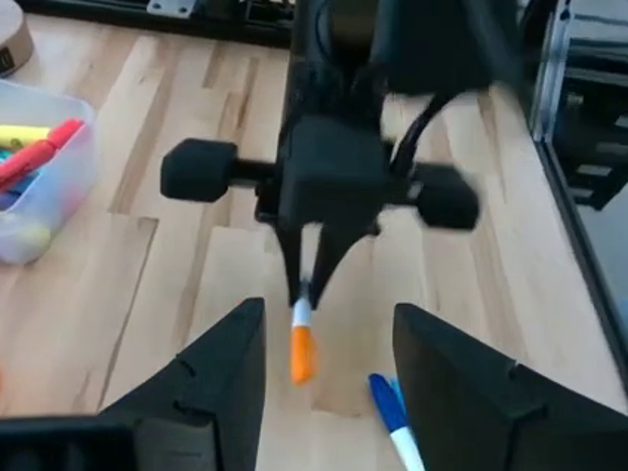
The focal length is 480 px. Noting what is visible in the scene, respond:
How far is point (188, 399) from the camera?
62mm

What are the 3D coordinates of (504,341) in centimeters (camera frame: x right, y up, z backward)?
(14.4, -8.0, -36.9)

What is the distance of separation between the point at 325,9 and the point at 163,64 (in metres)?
0.346

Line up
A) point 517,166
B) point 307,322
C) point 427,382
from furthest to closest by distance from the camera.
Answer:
1. point 517,166
2. point 307,322
3. point 427,382

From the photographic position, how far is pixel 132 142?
0.439 m

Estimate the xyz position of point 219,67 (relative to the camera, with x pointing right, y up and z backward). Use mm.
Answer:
(-106, 189, -534)

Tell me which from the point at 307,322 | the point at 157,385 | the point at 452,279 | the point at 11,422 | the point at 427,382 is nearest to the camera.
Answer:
the point at 11,422

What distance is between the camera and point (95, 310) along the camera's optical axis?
331 mm

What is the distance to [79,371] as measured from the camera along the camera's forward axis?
30.3 cm

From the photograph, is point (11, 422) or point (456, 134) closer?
point (11, 422)

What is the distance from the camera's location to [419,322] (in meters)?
0.095

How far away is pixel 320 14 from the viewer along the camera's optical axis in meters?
0.239

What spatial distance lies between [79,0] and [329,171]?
500 mm

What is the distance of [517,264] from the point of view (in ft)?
1.375

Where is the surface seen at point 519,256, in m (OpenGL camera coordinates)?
(0.178, -0.019, -0.426)

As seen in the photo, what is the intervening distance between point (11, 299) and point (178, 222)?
0.133 m

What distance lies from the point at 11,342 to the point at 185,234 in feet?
0.472

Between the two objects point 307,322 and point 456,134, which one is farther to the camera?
point 456,134

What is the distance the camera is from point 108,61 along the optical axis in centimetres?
51.1

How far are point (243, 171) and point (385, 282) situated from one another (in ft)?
0.514

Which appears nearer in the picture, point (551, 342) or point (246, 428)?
point (246, 428)

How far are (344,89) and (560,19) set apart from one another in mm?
416

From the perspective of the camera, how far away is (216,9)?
1.809 feet
